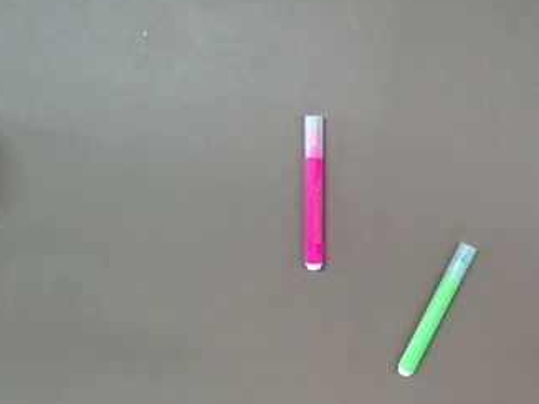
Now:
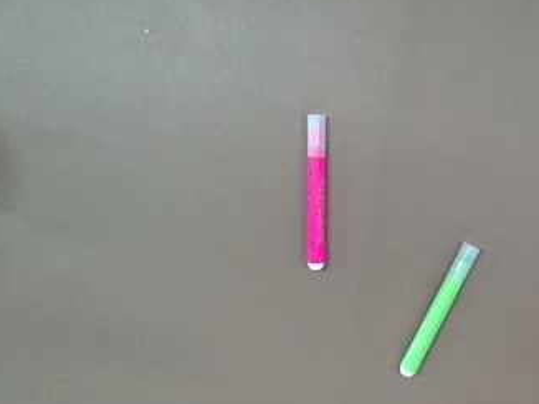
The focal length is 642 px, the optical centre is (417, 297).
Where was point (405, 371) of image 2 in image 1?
[403, 371]
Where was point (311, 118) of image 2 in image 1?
[309, 119]
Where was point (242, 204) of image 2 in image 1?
[240, 205]
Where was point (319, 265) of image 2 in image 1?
[317, 265]
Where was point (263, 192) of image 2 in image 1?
[261, 193]
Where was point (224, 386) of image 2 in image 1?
[222, 386]
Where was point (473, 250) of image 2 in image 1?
[470, 250]
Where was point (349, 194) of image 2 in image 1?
[346, 195]
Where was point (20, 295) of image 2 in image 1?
[20, 296]
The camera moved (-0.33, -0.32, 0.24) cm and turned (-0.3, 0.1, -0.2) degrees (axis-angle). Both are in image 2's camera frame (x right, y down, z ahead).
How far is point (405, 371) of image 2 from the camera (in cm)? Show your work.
Match in image 1: (403, 371)
Lens distortion: small
With the camera's turn undone = (403, 371) rotated by (0.3, -0.1, 0.2) degrees = (402, 368)
Disparity in x = 402 - 405 = -3 px, too small to triangulate
Depth by eye ~ 58.6 cm
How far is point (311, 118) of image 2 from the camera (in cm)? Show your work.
Match in image 1: (309, 119)
Lens distortion: small
With the camera's turn undone = (309, 119) rotated by (0.3, -0.1, 0.2) degrees = (308, 115)
Disparity in x = 308 - 311 = -3 px, too small to triangulate
Depth by eye ~ 53.6 cm
